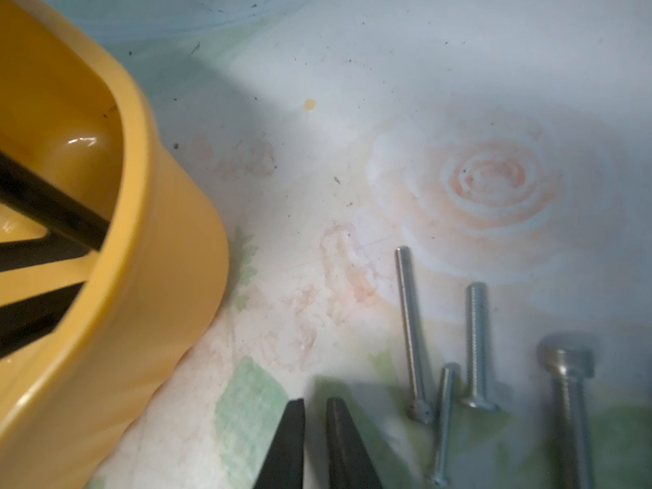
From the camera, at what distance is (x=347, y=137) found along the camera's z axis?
0.431 ft

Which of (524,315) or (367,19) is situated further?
(367,19)

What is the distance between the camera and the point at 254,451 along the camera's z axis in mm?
97

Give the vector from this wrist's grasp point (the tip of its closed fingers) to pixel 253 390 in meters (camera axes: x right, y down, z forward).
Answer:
(-0.022, -0.001, 0.010)

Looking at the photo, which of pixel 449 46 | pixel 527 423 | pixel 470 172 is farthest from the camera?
pixel 449 46

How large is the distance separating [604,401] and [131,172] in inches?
5.83

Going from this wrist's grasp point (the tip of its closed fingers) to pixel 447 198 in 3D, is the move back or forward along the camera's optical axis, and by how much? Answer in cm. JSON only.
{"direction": "forward", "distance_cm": 2.4}

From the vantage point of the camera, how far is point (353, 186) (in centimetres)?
12.4

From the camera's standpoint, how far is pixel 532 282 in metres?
0.104

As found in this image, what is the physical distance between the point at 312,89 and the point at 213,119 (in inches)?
2.15

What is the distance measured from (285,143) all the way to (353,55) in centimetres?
5.7

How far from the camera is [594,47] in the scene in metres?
0.129

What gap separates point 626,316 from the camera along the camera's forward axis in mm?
98

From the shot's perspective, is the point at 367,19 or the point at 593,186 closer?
the point at 593,186

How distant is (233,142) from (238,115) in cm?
1.5

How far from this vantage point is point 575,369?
0.089 m

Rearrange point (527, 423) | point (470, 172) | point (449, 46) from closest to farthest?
point (527, 423)
point (470, 172)
point (449, 46)

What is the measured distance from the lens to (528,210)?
11.2 centimetres

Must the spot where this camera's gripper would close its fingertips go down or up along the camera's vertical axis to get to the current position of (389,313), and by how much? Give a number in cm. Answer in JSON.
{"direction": "up", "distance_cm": 2.9}

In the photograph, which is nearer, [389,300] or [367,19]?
[389,300]

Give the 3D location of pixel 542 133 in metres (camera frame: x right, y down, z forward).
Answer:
(0.088, -0.042, 0.120)

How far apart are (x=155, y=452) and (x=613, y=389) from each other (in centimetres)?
16.2

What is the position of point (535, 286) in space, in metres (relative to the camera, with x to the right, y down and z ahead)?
(0.074, 0.014, 0.104)

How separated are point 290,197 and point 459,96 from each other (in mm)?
87

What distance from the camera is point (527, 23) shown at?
0.450ft

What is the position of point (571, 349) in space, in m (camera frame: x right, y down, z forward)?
(0.077, 0.031, 0.092)

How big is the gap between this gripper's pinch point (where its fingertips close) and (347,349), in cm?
2.4
